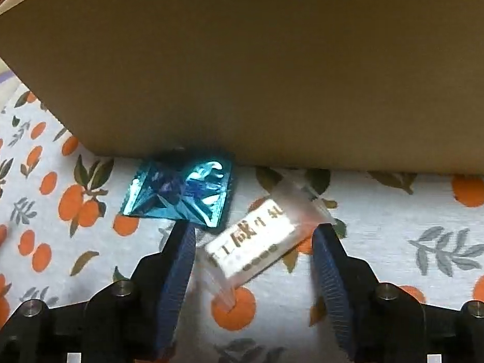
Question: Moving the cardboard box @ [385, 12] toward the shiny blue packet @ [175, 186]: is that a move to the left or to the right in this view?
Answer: Left

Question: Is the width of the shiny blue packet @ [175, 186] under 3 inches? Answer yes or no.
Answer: Yes

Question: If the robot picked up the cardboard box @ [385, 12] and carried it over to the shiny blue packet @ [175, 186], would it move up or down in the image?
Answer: Down

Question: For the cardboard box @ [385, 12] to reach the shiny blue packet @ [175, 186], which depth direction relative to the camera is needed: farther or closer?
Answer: Farther

